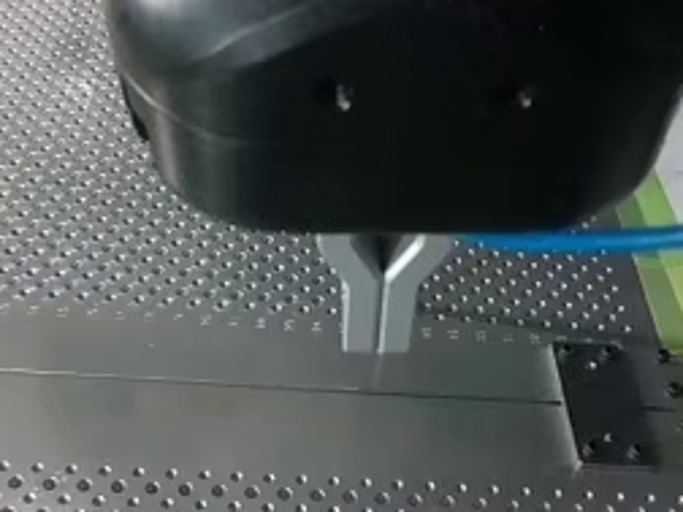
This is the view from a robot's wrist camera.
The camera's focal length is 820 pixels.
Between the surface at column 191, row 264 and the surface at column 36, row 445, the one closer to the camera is the surface at column 36, row 445.
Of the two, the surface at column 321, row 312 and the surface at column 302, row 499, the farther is the surface at column 321, row 312.
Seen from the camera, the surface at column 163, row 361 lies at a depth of 0.552 meters.
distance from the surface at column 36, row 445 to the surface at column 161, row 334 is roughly 0.113 meters
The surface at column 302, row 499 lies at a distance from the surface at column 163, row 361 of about 0.137 meters.
